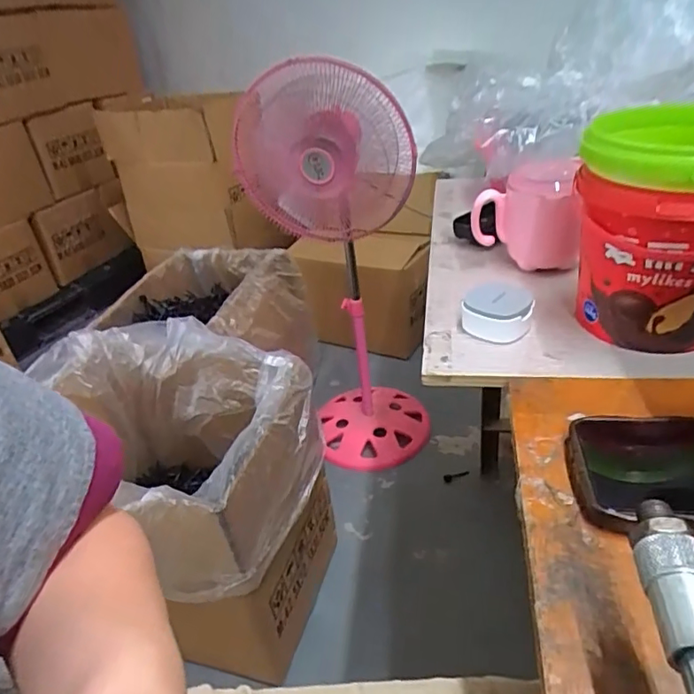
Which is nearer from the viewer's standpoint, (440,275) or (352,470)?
(440,275)

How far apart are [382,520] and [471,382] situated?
2.771 feet

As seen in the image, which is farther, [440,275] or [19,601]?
[440,275]

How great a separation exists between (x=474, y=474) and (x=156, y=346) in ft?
2.479

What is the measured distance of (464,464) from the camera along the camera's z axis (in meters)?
1.292

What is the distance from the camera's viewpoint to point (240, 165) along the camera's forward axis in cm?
108.8

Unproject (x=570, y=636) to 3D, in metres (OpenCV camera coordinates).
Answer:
(0.101, 0.131, 0.249)

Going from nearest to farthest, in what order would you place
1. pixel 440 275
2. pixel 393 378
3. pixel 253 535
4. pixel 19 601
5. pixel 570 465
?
pixel 19 601 < pixel 570 465 < pixel 440 275 < pixel 253 535 < pixel 393 378

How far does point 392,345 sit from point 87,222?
57.74 inches

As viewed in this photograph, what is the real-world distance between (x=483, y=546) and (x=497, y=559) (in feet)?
0.132

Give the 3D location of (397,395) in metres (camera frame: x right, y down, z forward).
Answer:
(0.136, 0.129, 1.471)

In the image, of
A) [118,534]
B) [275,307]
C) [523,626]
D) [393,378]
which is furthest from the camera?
[393,378]

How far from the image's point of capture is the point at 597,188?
0.382 meters

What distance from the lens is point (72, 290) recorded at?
7.189ft

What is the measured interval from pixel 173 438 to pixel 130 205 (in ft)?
3.837

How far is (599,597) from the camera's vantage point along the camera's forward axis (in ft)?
0.861

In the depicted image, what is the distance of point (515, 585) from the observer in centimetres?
102.3

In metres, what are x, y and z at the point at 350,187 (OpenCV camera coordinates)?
(0.006, -0.296, 1.015)

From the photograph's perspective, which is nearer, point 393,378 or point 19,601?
point 19,601

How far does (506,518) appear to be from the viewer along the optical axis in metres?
1.140

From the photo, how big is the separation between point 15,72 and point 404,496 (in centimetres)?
200.3

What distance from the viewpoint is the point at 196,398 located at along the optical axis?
3.098 ft

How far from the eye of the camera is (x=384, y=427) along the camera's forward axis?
4.489 feet
